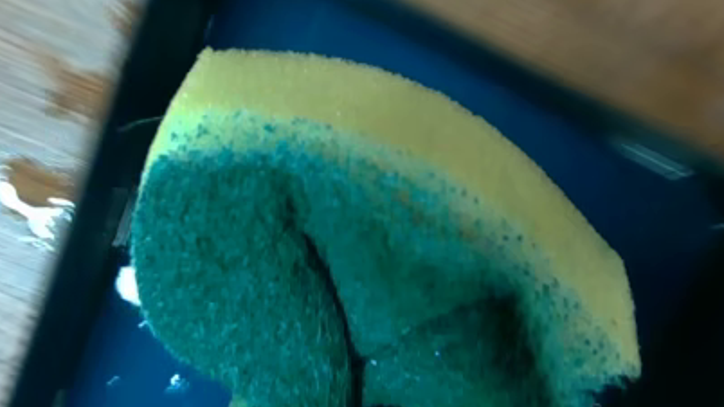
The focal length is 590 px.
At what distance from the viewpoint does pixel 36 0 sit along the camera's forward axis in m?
0.174

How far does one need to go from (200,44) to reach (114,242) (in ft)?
0.250

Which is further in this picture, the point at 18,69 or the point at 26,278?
the point at 26,278

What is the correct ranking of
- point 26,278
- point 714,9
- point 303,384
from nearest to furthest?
point 303,384 → point 714,9 → point 26,278

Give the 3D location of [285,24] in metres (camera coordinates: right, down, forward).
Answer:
(-0.023, -0.054, 0.173)

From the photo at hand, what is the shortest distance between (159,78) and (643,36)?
14.9 centimetres

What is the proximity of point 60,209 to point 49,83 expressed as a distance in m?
0.043

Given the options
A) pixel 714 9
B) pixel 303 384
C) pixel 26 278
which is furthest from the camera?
pixel 26 278

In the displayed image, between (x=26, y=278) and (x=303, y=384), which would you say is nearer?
(x=303, y=384)

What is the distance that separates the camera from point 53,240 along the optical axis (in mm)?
201

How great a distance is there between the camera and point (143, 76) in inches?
7.13

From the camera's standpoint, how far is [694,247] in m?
0.194

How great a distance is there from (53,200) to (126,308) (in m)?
0.046

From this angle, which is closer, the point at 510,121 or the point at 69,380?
the point at 510,121

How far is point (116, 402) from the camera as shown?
22.2cm

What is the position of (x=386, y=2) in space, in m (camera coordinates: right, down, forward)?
(0.007, -0.060, 0.173)

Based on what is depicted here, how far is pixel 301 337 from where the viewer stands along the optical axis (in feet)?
0.242

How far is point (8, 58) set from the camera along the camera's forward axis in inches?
7.09

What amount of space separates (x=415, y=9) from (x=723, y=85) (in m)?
0.096

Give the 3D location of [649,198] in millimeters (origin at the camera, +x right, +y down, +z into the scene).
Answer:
(91, -2, 189)

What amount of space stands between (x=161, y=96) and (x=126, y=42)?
19 millimetres

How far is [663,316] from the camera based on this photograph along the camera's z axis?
201mm

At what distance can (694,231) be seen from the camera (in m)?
0.192
